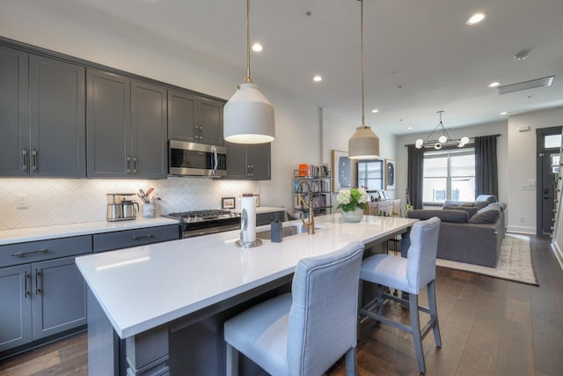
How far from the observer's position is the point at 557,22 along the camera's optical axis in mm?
2779

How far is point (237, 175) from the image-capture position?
3.75 m

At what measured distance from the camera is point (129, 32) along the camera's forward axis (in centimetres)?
291

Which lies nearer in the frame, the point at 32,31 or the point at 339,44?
the point at 32,31

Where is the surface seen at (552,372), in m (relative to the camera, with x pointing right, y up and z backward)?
(1.87, -1.27, -1.75)

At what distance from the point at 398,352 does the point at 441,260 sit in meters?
2.85

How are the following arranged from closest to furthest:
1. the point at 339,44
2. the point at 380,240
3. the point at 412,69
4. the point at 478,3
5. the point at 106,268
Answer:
the point at 106,268 → the point at 380,240 → the point at 478,3 → the point at 339,44 → the point at 412,69

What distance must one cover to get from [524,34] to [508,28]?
1.04 ft

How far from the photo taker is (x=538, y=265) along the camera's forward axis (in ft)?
12.9

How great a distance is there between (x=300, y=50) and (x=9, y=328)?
3.94 meters

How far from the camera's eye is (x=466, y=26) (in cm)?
285

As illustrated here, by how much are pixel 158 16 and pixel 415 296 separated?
3.46 meters

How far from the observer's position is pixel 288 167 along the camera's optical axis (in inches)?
197

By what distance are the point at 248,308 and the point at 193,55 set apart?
338 centimetres

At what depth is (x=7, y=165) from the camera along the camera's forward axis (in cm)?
206

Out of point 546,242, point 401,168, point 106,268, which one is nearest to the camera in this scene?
point 106,268

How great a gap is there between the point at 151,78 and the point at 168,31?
565 millimetres

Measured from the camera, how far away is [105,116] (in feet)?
8.39

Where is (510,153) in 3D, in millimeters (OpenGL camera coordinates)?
(5887, 881, -6551)

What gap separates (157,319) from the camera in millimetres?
783

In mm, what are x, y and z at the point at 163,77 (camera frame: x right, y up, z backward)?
(-1529, 1421, -3295)

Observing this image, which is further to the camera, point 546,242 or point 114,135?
point 546,242

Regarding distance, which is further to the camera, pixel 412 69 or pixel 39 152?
pixel 412 69
